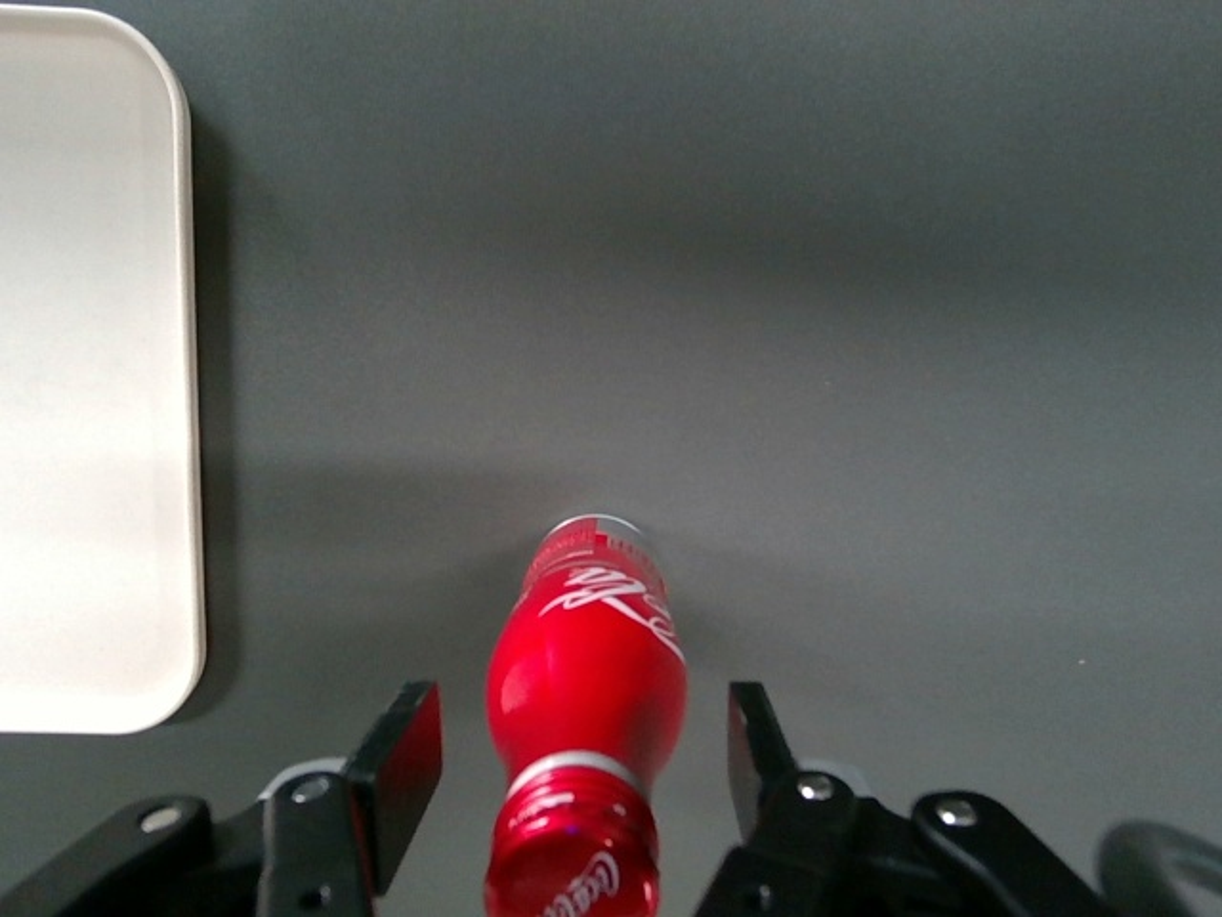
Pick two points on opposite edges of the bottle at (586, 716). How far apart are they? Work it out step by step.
Physical span ≈ 4.2 cm
Endpoints: (487, 715), (682, 717)
Span in the image = √((682 - 487)² + (717 - 715)²) = 195 px
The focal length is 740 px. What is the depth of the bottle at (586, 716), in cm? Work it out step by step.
Distance = focal length × physical span / span in the image = 740 × 4.2 / 195 = 15.9 cm
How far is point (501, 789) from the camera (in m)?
0.296
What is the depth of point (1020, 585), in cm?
29.7
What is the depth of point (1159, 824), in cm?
30.8
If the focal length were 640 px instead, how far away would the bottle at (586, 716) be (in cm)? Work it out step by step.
Distance = focal length × physical span / span in the image = 640 × 4.2 / 195 = 13.8 cm
